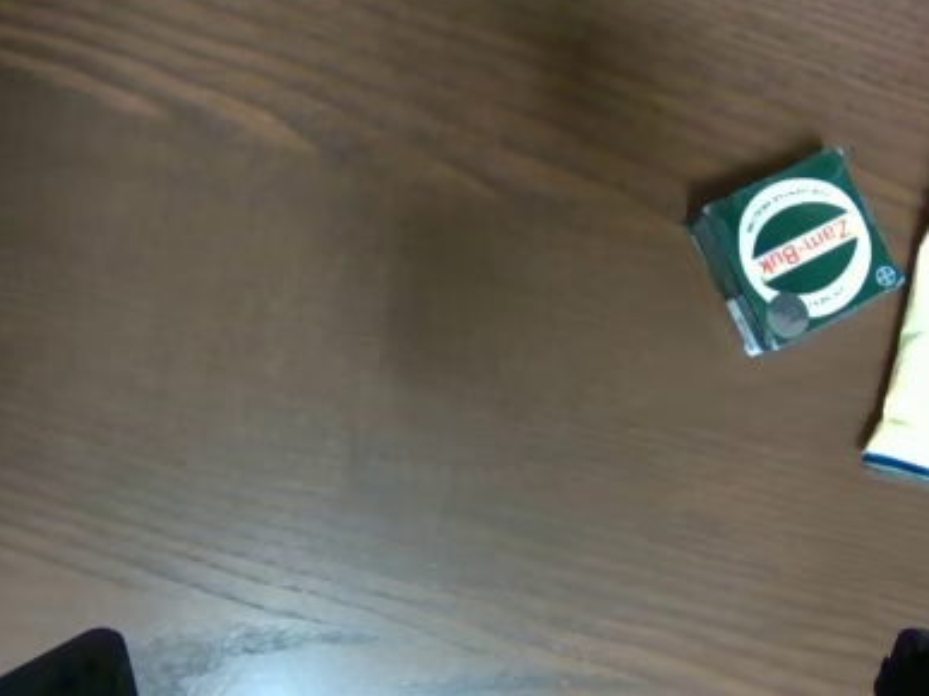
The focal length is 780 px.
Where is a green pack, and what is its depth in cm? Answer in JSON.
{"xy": [790, 243], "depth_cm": 30.4}
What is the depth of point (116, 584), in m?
0.289
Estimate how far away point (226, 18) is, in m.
0.307
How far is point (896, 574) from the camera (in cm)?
32.9
